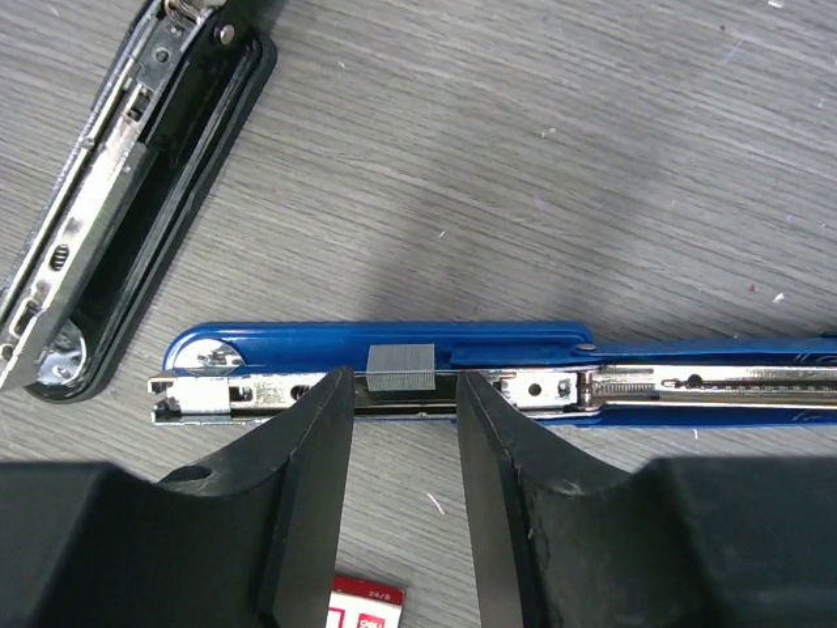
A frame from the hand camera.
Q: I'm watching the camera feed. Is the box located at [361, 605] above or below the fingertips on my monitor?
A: Below.
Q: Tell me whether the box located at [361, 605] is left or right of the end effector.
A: Left.
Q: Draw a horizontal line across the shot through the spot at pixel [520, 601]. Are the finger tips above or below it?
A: Above.
